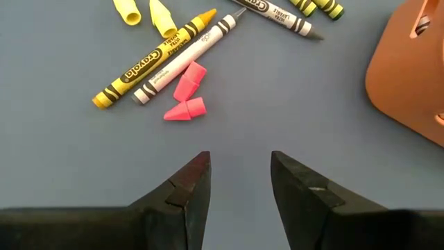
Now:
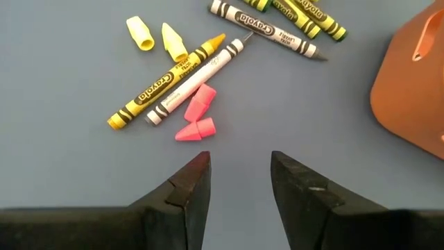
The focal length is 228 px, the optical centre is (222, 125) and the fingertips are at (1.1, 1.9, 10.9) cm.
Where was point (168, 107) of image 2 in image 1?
[156, 85]
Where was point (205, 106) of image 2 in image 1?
[194, 85]
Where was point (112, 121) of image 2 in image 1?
[97, 100]
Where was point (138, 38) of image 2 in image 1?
[123, 11]
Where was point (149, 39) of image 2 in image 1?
[135, 13]
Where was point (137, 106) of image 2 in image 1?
[124, 84]
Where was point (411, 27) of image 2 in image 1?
[410, 4]
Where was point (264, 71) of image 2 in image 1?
[257, 50]
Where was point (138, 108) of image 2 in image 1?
[124, 86]
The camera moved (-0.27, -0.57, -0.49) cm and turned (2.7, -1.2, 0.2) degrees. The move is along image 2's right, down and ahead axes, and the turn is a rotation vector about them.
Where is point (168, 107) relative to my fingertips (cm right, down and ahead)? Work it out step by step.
Match in image 1: (156, 85)
Lens distortion: small
Corrected for the turn = (156, 85) rotated by (-2.7, 1.2, -0.2) degrees = (161, 96)
Parallax in y = 96 - 107 = -11 px
Pixels from centre = 96 - 125 = -29 px
Depth = (focal length * move down - pixels from centre * move ahead) / parallax = (228 * (-0.57) - (-29) * (-0.49)) / (-11) = (-129.96 - 14.21) / (-11) = -144.17 / (-11) = 13.1 cm
Right of the camera = (x - centre x) * depth / focal length = (168 - 222) * 13.1 / 228 = -3.1 cm
Down from the camera = (y - centre y) * depth / focal length = (107 - 125) * 13.1 / 228 = -1.0 cm
Offset = (right, down, depth) - fingertips = (-3.1, -1.0, 13.1) - (1.1, 1.9, 10.9) = (-4.2, -2.9, 2.2) cm
Between the fingers? no
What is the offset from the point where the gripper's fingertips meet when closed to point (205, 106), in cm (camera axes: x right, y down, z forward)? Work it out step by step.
Match in image 1: (194, 85)
Lens distortion: small
Corrected for the turn = (194, 85) rotated by (-2.7, 1.2, -0.2) degrees = (199, 96)
Parallax in y = 96 - 106 = -10 px
Pixels from centre = 96 - 125 = -29 px
Depth = (focal length * move down - pixels from centre * move ahead) / parallax = (228 * (-0.57) - (-29) * (-0.49)) / (-10) = (-129.96 - 14.21) / (-10) = -144.17 / (-10) = 14.4 cm
Right of the camera = (x - centre x) * depth / focal length = (205 - 222) * 14.4 / 228 = -1.1 cm
Down from the camera = (y - centre y) * depth / focal length = (106 - 125) * 14.4 / 228 = -1.2 cm
Offset = (right, down, depth) - fingertips = (-1.1, -1.2, 14.4) - (1.1, 1.9, 10.9) = (-2.2, -3.1, 3.5) cm
Between the fingers? no
